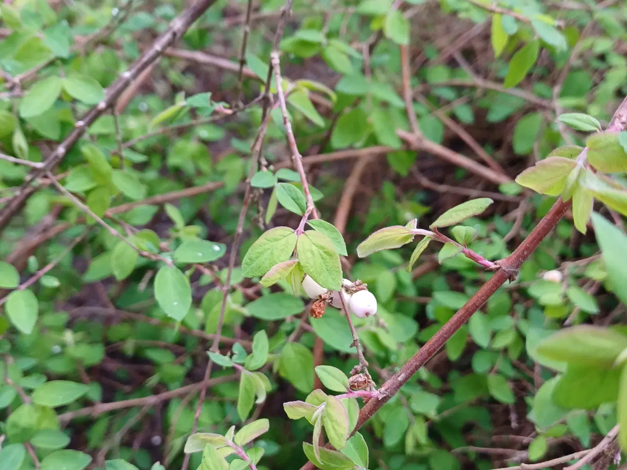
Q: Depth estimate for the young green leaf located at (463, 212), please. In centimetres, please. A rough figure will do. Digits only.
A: 16
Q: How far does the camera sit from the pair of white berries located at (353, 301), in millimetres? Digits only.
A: 167
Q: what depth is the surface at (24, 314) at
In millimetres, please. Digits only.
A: 222
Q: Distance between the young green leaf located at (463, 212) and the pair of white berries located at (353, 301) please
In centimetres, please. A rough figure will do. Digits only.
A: 4
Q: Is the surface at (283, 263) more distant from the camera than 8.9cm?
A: Yes.
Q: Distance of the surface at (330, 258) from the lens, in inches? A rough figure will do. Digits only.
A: 6
